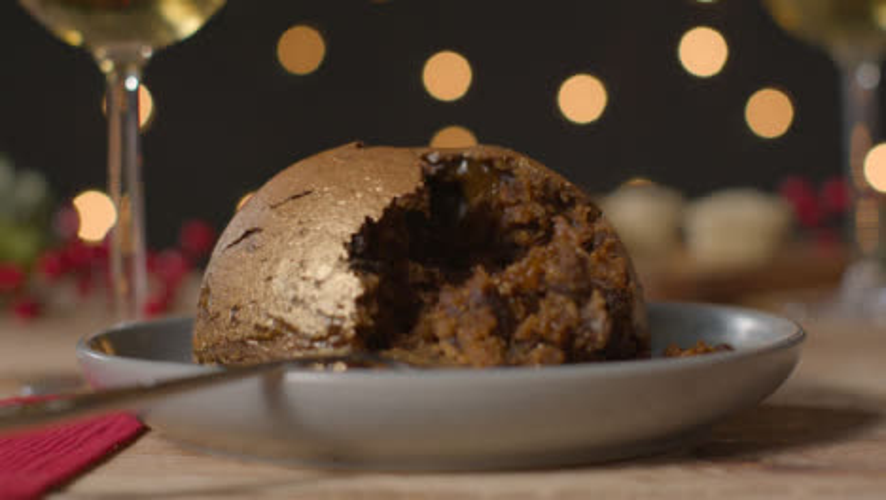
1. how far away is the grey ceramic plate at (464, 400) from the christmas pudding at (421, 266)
10.0 centimetres or so.
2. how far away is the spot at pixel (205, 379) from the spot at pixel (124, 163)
23.9 centimetres or so.
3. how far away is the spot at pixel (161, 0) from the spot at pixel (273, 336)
18.9 centimetres or so.
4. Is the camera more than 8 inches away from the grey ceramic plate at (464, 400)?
Yes
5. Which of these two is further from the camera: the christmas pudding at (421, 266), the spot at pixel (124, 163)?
That's the spot at pixel (124, 163).
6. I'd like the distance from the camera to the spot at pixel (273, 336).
About 49.3 centimetres from the camera.
